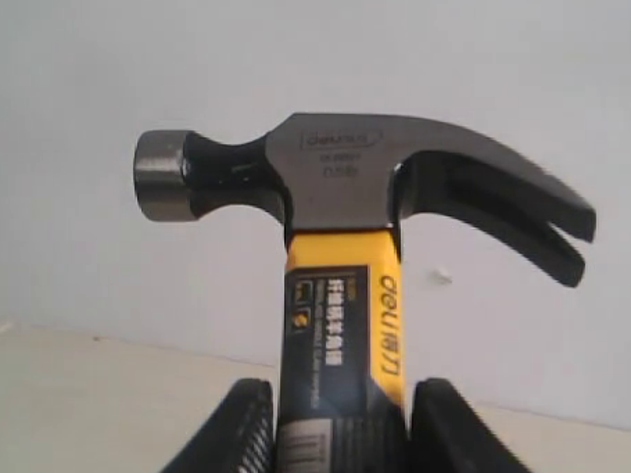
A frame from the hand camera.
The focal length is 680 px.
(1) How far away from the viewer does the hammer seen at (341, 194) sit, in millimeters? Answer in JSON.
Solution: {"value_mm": 123}
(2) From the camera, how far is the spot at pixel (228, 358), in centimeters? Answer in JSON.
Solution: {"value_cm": 68.3}
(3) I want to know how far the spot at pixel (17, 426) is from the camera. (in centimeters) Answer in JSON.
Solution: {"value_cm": 60.5}
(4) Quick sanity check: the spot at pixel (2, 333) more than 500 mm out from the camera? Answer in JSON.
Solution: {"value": true}
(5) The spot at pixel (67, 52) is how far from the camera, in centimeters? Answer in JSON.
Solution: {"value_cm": 60.6}
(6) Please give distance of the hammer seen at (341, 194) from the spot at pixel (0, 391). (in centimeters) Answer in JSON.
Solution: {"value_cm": 63.0}
